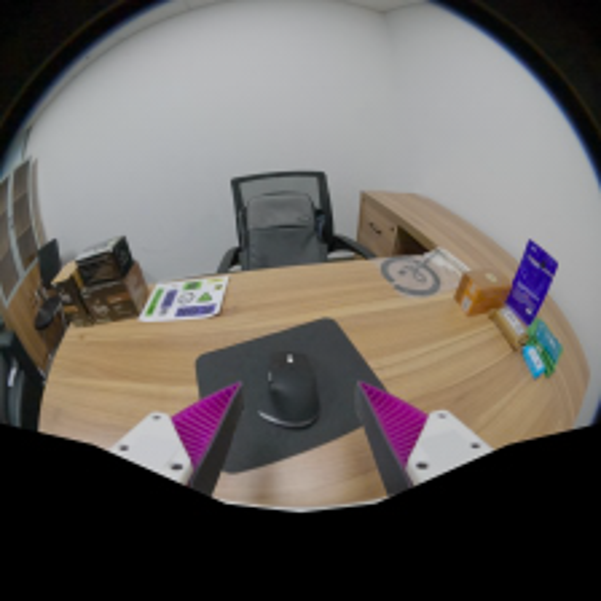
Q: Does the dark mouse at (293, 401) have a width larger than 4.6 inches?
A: No
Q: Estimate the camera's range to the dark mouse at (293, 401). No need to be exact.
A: That's 27 centimetres.
